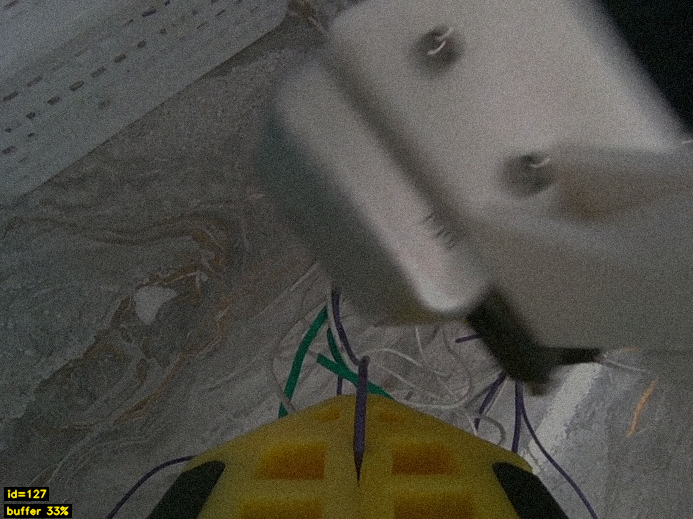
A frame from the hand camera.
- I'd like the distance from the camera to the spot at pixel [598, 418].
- 0.202 m
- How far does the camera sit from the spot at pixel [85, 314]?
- 0.216 m
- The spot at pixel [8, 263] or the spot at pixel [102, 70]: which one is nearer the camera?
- the spot at pixel [102, 70]
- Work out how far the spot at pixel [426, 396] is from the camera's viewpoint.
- 0.206 m
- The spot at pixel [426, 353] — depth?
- 0.211 m
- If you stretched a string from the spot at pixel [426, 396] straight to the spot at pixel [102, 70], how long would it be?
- 0.207 m
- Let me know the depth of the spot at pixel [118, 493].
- 0.194 m
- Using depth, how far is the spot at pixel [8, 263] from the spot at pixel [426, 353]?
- 0.224 m
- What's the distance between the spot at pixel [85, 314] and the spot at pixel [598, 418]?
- 0.260 m
